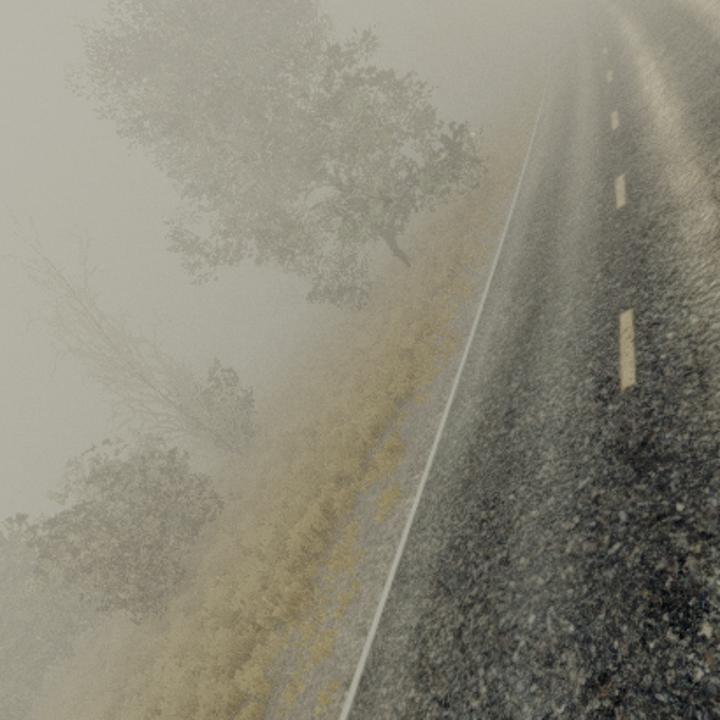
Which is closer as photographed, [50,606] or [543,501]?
[543,501]

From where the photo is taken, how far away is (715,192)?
23.8ft

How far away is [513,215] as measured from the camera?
15845 millimetres

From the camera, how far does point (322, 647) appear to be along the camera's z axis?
761 centimetres

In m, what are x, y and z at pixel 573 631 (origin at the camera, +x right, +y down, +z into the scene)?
(1.65, 2.10, 4.27)

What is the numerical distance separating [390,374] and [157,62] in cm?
1343

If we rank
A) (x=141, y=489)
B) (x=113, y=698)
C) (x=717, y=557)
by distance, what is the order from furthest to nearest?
(x=141, y=489)
(x=113, y=698)
(x=717, y=557)

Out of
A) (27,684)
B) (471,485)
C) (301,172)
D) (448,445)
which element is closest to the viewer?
(471,485)

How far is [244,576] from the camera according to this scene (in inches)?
494

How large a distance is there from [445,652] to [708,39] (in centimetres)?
1425

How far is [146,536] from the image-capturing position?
17.0 m

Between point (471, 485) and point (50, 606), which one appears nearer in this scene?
point (471, 485)

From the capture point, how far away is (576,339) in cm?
748

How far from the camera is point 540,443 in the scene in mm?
6467

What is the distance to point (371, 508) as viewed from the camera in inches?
387

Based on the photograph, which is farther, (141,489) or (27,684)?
(27,684)

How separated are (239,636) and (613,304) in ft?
26.9

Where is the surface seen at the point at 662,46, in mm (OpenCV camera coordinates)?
(8454, -8722, 15309)

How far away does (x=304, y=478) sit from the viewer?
12.6 meters

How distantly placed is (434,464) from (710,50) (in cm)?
1095

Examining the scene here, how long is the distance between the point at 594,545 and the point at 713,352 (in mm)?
2179

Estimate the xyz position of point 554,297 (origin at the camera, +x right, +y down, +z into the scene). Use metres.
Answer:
(3.21, -1.02, 9.12)

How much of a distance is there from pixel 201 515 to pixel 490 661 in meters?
14.5
